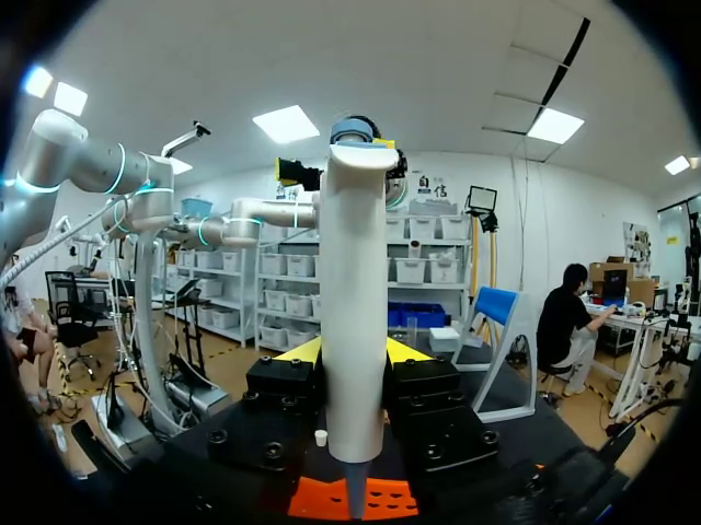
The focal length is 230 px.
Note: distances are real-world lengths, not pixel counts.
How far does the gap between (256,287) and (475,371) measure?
8.171ft

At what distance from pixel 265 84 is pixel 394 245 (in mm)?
2159

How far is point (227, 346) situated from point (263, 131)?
8.903 feet

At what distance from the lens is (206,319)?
2.817 metres

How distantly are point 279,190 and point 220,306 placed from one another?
6.561 feet

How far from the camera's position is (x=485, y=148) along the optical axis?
93.55 inches

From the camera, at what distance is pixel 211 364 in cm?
184.8

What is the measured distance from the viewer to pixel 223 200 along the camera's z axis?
348.6 centimetres

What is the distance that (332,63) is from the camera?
1359mm

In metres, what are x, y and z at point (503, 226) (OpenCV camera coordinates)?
(1.819, -0.350, 2.410)

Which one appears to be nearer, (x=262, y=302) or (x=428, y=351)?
(x=428, y=351)

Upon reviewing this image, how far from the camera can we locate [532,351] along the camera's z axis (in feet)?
1.018

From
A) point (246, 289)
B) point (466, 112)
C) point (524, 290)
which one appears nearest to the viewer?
point (466, 112)

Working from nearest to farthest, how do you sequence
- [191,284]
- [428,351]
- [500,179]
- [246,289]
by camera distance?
1. [428,351]
2. [191,284]
3. [500,179]
4. [246,289]

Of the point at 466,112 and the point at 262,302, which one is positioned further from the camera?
the point at 262,302

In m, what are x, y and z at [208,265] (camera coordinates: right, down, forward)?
(-2.106, 0.142, 2.847)

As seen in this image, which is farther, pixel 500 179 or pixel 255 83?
pixel 500 179

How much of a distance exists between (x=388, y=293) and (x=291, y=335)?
4.008 ft

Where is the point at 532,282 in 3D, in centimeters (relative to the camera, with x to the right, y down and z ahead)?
(222.0, 34.3, 225.0)

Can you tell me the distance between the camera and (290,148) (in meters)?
2.826

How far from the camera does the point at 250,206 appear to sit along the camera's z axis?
780mm

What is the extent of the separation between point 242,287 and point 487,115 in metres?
3.365

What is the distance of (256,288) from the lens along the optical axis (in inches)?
100.06
